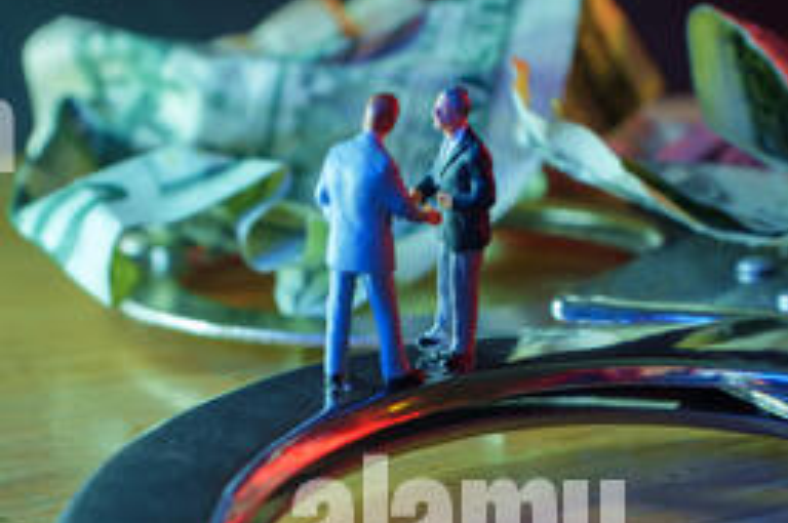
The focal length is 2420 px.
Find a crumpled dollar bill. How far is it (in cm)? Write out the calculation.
Position in the image: (284, 118)
Edge pixels: (13, 192), (635, 38)
Span in pixels = √((635 − 13)² + (192 − 38)²) = 641 px
Actual span ≈ 6.4 cm
Distance from the camera = focal length × actual span / span in pixels = 2420 × 6.4 / 641 = 24.2 cm
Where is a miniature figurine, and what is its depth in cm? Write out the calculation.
Position in the image: (367, 244)
Edge pixels: (349, 392), (377, 93)
Span in pixels = √((377 − 349)² + (392 − 93)²) = 300 px
Actual span ≈ 2.0 cm
Distance from the camera = focal length × actual span / span in pixels = 2420 × 2.0 / 300 = 16.1 cm
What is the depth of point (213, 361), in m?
0.206
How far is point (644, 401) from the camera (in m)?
0.177
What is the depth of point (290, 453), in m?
0.166
